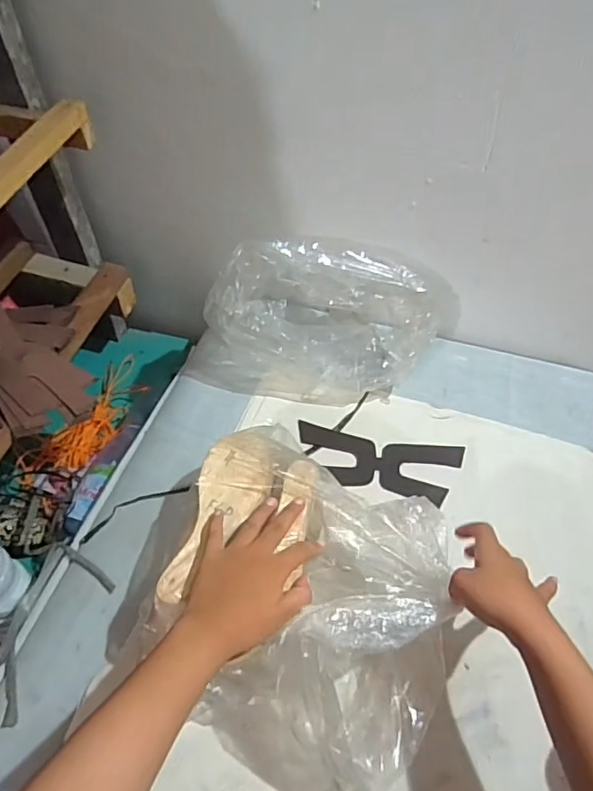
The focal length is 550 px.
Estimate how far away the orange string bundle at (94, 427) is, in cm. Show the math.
Edge pixels: (133, 367), (21, 480)
True size ≈ 26.1 cm
Apparent size = √((133 − 21)² + (480 − 367)²) = 159 px
Depth = focal length × true size / apparent size = 550 × 26.1 / 159 = 90.3 cm
